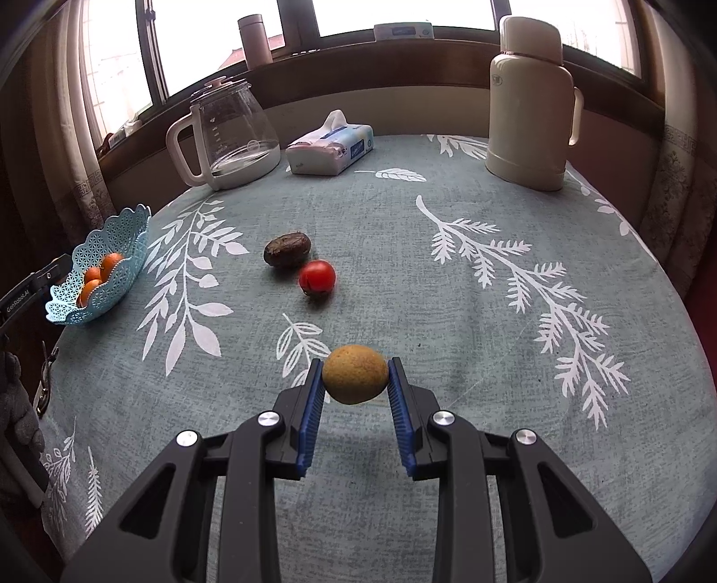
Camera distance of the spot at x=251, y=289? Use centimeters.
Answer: 22.7 centimeters.
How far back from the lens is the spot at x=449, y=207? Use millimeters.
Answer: 264 millimeters.
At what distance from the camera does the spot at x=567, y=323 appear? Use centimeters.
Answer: 15.3 centimeters.
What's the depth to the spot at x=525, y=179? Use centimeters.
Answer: 29.1 centimeters.
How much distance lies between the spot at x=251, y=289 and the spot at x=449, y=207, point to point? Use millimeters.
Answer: 209 millimeters.
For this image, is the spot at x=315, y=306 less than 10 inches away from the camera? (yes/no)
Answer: Yes.
